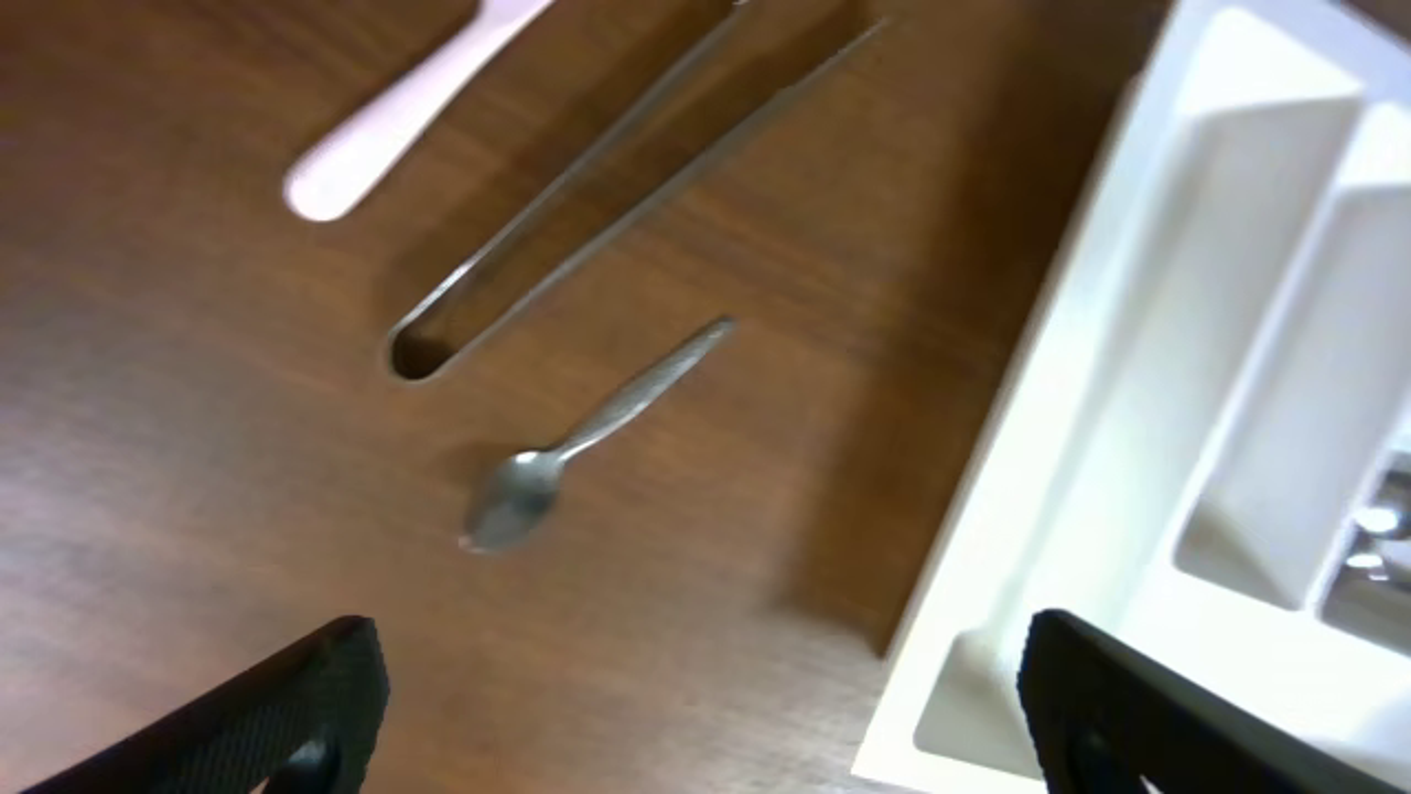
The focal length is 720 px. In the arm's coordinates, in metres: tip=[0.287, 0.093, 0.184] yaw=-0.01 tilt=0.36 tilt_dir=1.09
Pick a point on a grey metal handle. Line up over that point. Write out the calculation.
Grey metal handle: pixel (653, 382)
Where the gripper would land: (621, 418)
Gap right in the image ≈ 0.013 m
Gap up in the image ≈ 0.014 m
Image right, in the arm's axes = (cos(yaw), sin(yaw)) = (cos(-0.01), sin(-0.01)) = (1.000, -0.010)
Image up, in the arm's axes = (-sin(yaw), cos(yaw)) = (0.010, 1.000)
Move = gap right * image right + gap up * image up = 0.013 * (1.000, -0.010) + 0.014 * (0.010, 1.000) = (0.013, 0.014) m
Target = tip + move = (0.287, 0.093) + (0.013, 0.014) = (0.300, 0.107) m
Distance to move = sqrt(0.013^2 + 0.014^2) = 0.019 m
Already lined up (within 0.02 m)? 0.019 < 0.02, so yes
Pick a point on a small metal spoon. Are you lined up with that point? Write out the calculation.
Small metal spoon: pixel (521, 492)
Where the gripper would land: (621, 418)
Gap right in the image ≈ -0.040 m
Gap up in the image ≈ -0.029 m
Image right, in the arm's axes = (cos(yaw), sin(yaw)) = (cos(-0.01), sin(-0.01)) = (1.000, -0.010)
Image up, in the arm's axes = (-sin(yaw), cos(yaw)) = (0.010, 1.000)
Move = gap right * image right + gap up * image up = -0.040 * (1.000, -0.010) + (-0.029) * (0.010, 1.000) = (-0.040, -0.029) m
Target = tip + move = (0.287, 0.093) + (-0.040, -0.029) = (0.247, 0.064) m
Distance to move = sqrt((-0.040)^2 + (-0.029)^2) = 0.049 m
Lined up (within 0.02 m)? 0.049 >= 0.02, so no
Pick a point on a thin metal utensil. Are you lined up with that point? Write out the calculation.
Thin metal utensil: pixel (785, 95)
Where the gripper would land: (621, 418)
Gap right in the image ≈ 0.065 m
Gap up in the image ≈ 0.128 m
Image right, in the arm's axes = (cos(yaw), sin(yaw)) = (cos(-0.01), sin(-0.01)) = (1.000, -0.010)
Image up, in the arm's axes = (-sin(yaw), cos(yaw)) = (0.010, 1.000)
Move = gap right * image right + gap up * image up = 0.065 * (1.000, -0.010) + 0.128 * (0.010, 1.000) = (0.066, 0.127) m
Target = tip + move = (0.287, 0.093) + (0.066, 0.127) = (0.353, 0.220) m
Distance to move = sqrt(0.066^2 + 0.127^2) = 0.143 m
Lined up (within 0.02 m)? 0.143 >= 0.02, so no
